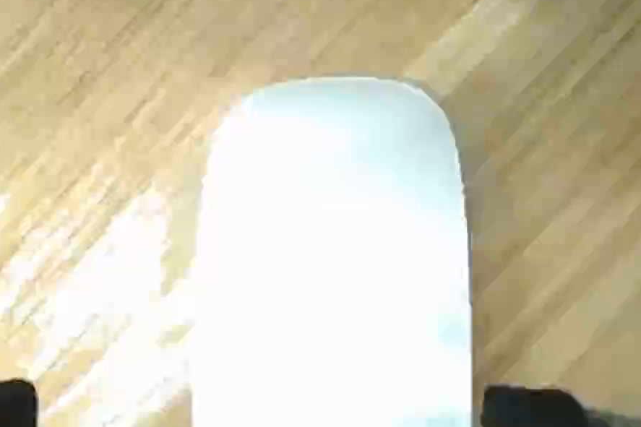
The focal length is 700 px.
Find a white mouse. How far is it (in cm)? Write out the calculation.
Position in the image: (332, 253)
Edges: (192, 334), (470, 329)
Size in pixels = √((470 − 192)² + (334 − 329)²) = 278 px
Physical size ≈ 6.2 cm
Distance from the camera = focal length × physical size / size in pixels = 700 × 6.2 / 278 = 15.6 cm
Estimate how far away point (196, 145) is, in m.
0.175
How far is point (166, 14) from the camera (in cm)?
18.2
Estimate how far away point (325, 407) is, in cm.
15.2
